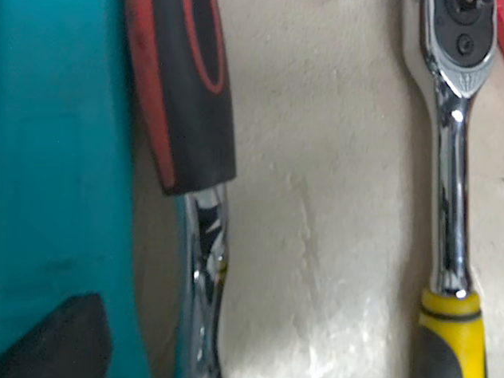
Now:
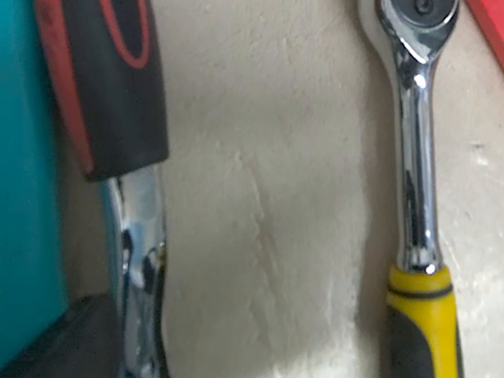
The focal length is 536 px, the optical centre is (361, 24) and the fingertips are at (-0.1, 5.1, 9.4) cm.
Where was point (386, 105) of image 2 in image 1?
[424, 136]
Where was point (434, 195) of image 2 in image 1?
[466, 224]
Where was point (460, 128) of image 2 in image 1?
[489, 162]
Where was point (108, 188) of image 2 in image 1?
[184, 203]
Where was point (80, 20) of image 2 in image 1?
[167, 46]
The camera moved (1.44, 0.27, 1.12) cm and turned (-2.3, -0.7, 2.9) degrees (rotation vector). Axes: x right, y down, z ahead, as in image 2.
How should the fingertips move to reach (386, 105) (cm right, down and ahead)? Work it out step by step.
In image 1: (424, 136)
Lens distortion: small
Corrected for the turn = (424, 136) rotated by (2.3, 0.7, -2.9) degrees = (435, 110)
Shift in x = 435 − 386 = 49 px
Pixels from centre = 435 − 361 = 74 px
Depth = (focal length × move right − pixels from centre × move ahead) / shift = (536 × 1.44 − 74 × 1.12) / 49 = (771.84 − 82.88) / 49 = 688.96 / 49 = 14.1 cm
Right of the camera = (x − centre x) × depth / focal length = (386 − 361) × 14.1 / 536 = 0.7 cm
Down from the camera = (y − centre y) × depth / focal length = (105 − 24) × 14.1 / 536 = 2.1 cm
From the fingertips = (right, down, depth) − fingertips = (0.7, 2.1, 14.1) − (-0.1, 5.1, 9.4) = (0.8, -3.0, 4.7) cm
Between the fingers? no
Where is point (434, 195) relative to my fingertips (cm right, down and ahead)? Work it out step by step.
In image 1: (466, 224)
Lens distortion: small
Corrected for the turn = (466, 224) rotated by (2.3, 0.7, -2.9) degrees = (481, 195)
Shift in x = 481 − 434 = 47 px
Pixels from centre = 481 − 361 = 120 px
Depth = (focal length × move right − pixels from centre × move ahead) / shift = (536 × 1.44 − 120 × 1.12) / 47 = (771.84 − 134.4) / 47 = 637.44 / 47 = 13.6 cm
Right of the camera ≈ 1.8 cm
Down from the camera ≈ 4.1 cm
From the fingertips = (right, down, depth) − fingertips = (1.8, 4.1, 13.6) − (-0.1, 5.1, 9.4) = (1.9, -1.0, 4.2) cm
Between the fingers? no
